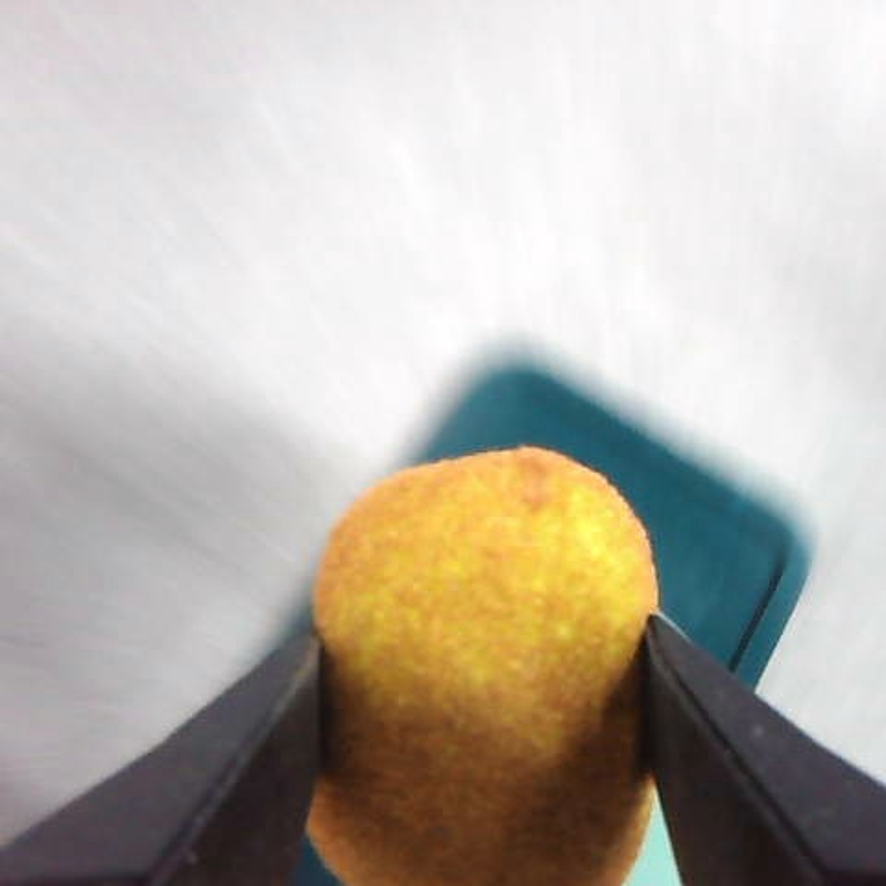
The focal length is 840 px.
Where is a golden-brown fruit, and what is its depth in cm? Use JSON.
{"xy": [486, 582], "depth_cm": 10.6}
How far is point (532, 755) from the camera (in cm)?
10.3
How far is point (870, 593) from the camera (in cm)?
34.8
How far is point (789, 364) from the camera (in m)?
0.389
